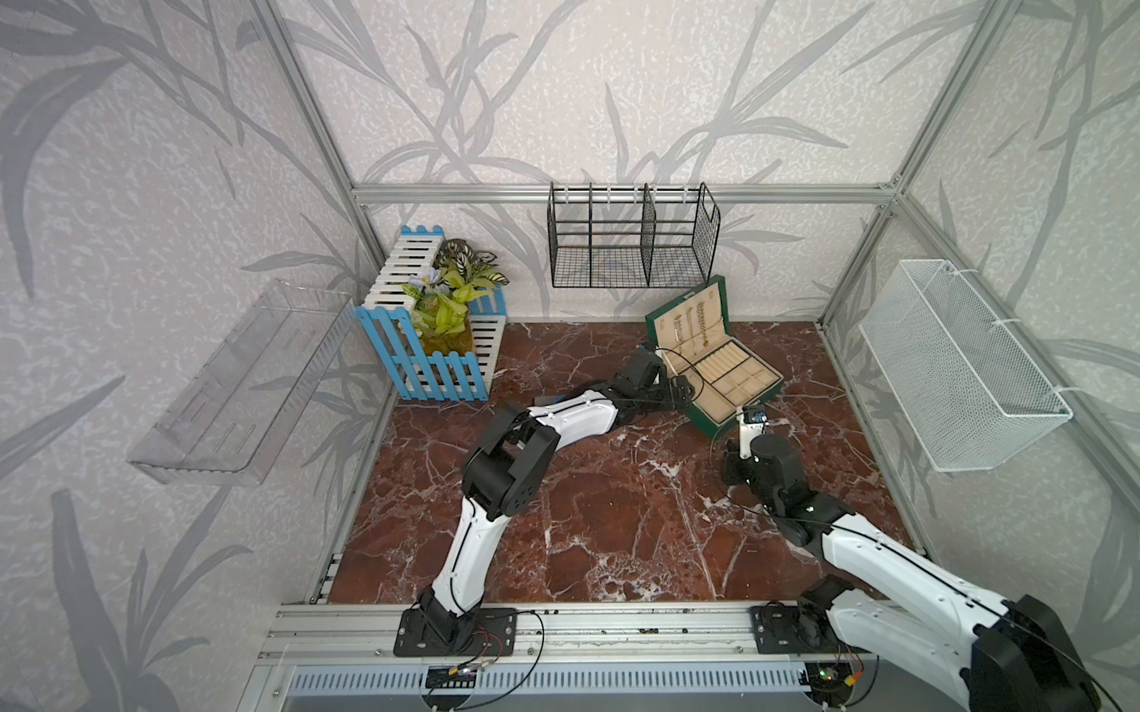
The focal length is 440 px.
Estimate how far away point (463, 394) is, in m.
1.05
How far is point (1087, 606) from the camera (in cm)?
61.5
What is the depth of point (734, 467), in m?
0.76
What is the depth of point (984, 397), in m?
0.63
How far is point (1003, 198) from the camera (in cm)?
73.8
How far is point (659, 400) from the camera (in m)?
0.88
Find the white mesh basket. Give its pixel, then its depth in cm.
(977, 402), 63.5 cm
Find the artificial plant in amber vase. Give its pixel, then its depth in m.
(443, 298), 0.899 m
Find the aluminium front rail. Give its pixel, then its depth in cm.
(328, 633), 76.3 cm
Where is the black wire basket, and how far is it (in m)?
(601, 237), 1.078 m
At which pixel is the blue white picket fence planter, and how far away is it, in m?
(386, 318), 0.867 m
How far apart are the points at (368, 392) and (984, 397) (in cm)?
120.7
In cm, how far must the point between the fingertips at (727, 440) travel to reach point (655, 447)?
18.0
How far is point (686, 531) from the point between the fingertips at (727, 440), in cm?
19.7
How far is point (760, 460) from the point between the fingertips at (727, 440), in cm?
21.2
